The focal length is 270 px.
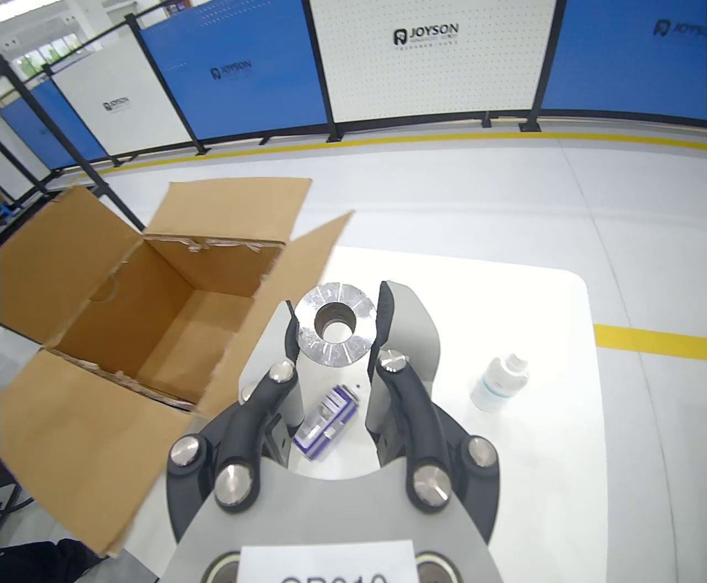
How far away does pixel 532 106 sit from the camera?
1793 mm

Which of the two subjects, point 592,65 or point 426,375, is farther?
point 592,65

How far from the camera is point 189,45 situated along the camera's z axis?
194.4cm

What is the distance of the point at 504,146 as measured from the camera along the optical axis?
1800 mm

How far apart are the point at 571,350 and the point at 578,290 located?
0.112 meters

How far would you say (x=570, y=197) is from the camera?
1414 millimetres

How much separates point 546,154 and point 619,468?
176.2cm

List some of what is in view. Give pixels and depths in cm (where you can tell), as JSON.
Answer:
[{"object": "thick metal ring", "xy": [332, 356]}, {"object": "small white plastic bottle", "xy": [500, 383], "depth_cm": 28.1}, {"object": "small cylindrical container", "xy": [326, 423], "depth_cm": 33.0}]

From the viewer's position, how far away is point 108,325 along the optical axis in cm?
42.1

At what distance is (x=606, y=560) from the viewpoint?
0.765 feet

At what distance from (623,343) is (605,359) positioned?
4.47 inches

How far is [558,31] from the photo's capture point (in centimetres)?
142.0

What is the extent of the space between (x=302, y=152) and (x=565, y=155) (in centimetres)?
192.6

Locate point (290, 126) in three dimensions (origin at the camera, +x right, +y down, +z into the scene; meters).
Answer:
(-0.532, -1.475, 2.378)

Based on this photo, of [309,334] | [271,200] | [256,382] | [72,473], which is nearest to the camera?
[256,382]

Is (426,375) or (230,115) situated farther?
(230,115)

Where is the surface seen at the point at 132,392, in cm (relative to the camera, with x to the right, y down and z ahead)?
(-22.4, 10.7, 26.9)

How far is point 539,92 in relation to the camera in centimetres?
170.7
